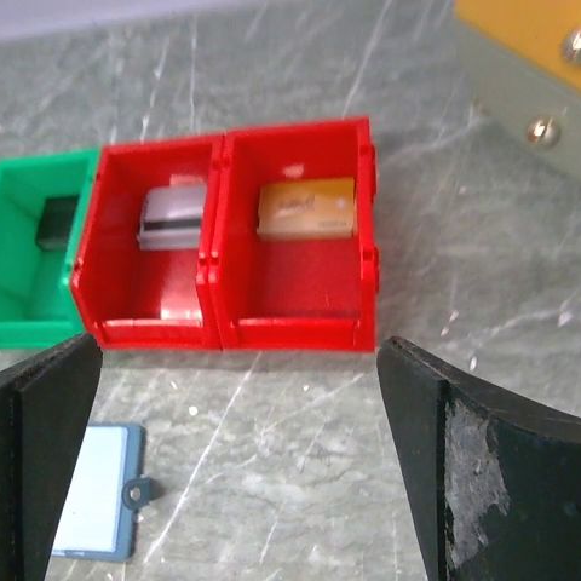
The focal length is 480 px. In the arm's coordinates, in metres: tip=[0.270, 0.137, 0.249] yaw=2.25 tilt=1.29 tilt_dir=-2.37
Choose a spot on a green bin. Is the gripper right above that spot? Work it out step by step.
Green bin: at (13, 295)
Spot straight below the gripper: (341, 426)
Offset right in the image ≈ -0.314 m
Offset up in the image ≈ 0.128 m
Image right, in the arm's axes = (cos(yaw), sin(yaw)) = (cos(2.25), sin(2.25)) = (-0.628, 0.778)
Image up, in the arm's axes = (-sin(yaw), cos(yaw)) = (-0.778, -0.628)
Move = offset right × image right + offset up × image up = -0.314 × (-0.628, 0.778) + 0.128 × (-0.778, -0.628) = (0.098, -0.325) m
New position = tip + move = (0.270, 0.137) + (0.098, -0.325) = (0.368, -0.188) m
Distance to move = √(0.098² + (-0.325)²) = 0.339 m
Lined up (within 0.02 m)? 0.339 ≥ 0.02, so no
